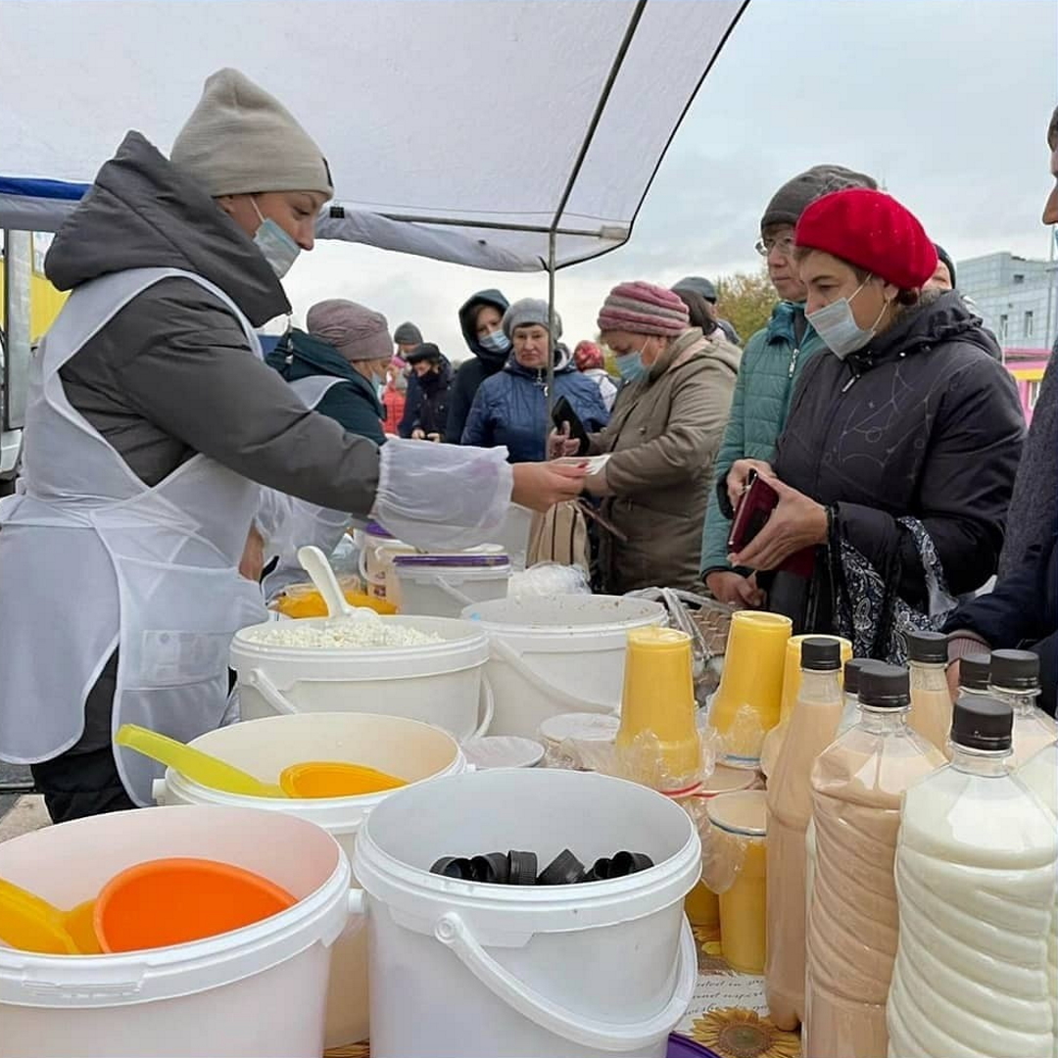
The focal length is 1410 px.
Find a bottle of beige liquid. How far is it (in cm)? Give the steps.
Position in the image: (795, 821)
Edge pixels: (777, 1024), (818, 637)
Span in the image = sqrt((818 - 777)**2 + (1024 - 637)**2) = 389 px
Real span ~ 29.9 cm
Depth = focal length * real span / span in the image = 1410 * 29.9 / 389 = 108.4 cm
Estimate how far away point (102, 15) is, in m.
2.576
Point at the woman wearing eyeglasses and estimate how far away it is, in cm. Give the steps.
Position in the image: (768, 371)
Edge pixels: (717, 597), (816, 166)
Span in the image = sqrt((816 - 717)**2 + (597 - 166)**2) = 442 px
Real span ~ 74.8 cm
Depth = focal length * real span / span in the image = 1410 * 74.8 / 442 = 238.6 cm
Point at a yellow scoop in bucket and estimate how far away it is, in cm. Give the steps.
Position in the image: (252, 785)
Edge pixels: (115, 741), (405, 785)
Span in the image = sqrt((405 - 115)**2 + (785 - 741)**2) = 293 px
Real span ~ 23.9 cm
Depth = focal length * real span / span in the image = 1410 * 23.9 / 293 = 115.0 cm
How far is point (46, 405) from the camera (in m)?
1.637
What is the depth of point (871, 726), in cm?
97.3
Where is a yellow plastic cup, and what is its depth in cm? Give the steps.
Position in the image: (748, 882)
Edge pixels: (740, 791), (745, 973)
Span in the image = sqrt((745 - 740)**2 + (973 - 791)**2) = 182 px
Real span ~ 15.2 cm
Depth = focal length * real span / span in the image = 1410 * 15.2 / 182 = 117.8 cm
